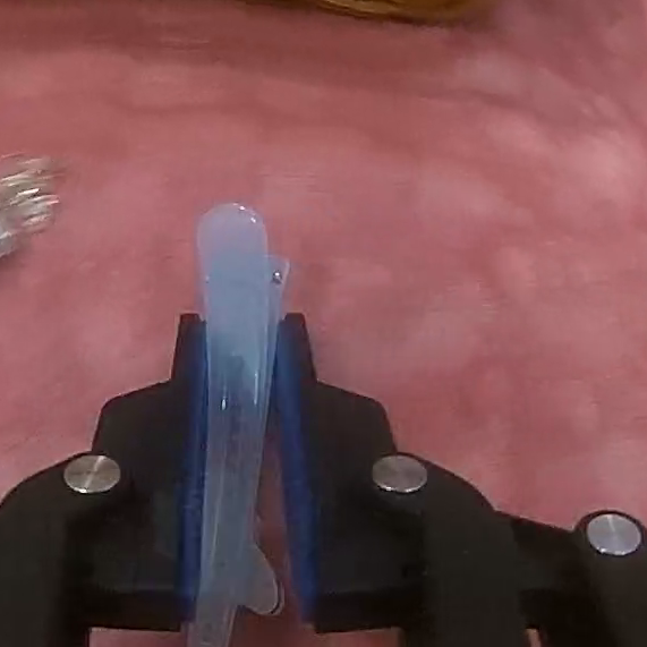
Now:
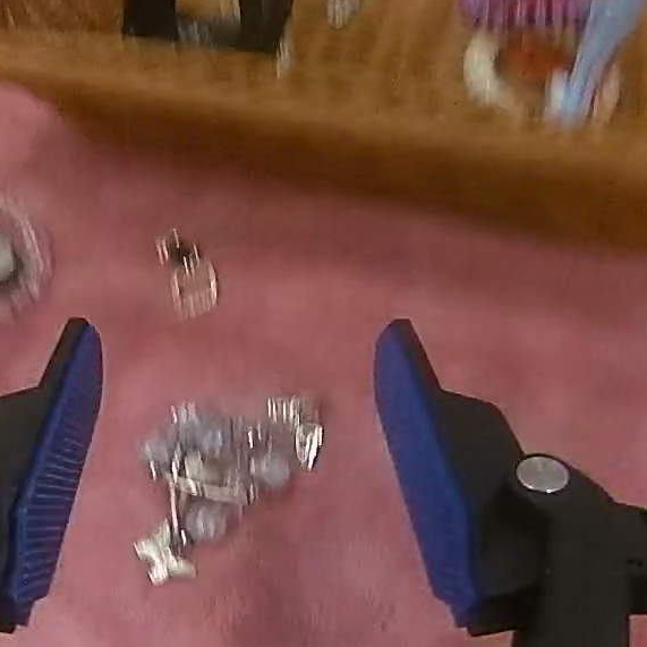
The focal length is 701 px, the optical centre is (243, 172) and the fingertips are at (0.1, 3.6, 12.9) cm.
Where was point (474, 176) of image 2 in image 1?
out of view
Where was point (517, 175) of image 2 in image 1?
out of view
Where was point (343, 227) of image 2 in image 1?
[98, 16]
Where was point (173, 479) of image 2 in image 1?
out of view
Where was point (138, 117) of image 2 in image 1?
out of view
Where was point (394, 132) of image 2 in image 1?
out of view
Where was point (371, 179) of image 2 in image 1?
out of view
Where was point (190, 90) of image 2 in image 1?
out of view
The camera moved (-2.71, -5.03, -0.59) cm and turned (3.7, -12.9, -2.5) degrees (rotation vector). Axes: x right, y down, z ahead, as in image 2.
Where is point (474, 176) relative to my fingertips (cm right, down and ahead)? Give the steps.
In image 1: out of view, so can't triangulate
Depth ≈ 17.4 cm
Right of the camera ≈ 6.0 cm
Down from the camera ≈ 0.1 cm
Offset = (right, down, depth) - fingertips = (6.0, 0.1, 17.4) - (0.1, 3.6, 12.9) = (5.9, -3.5, 4.5) cm
Would the fingertips close on that exact spot? no
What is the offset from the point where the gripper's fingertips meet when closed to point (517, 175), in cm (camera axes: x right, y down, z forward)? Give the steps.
In image 1: out of view, so can't triangulate
Depth ≈ 16.2 cm
Right of the camera ≈ 6.7 cm
Down from the camera ≈ 0.1 cm
Offset = (right, down, depth) - fingertips = (6.7, 0.1, 16.2) - (0.1, 3.6, 12.9) = (6.6, -3.5, 3.3) cm
Would the fingertips close on that exact spot? no
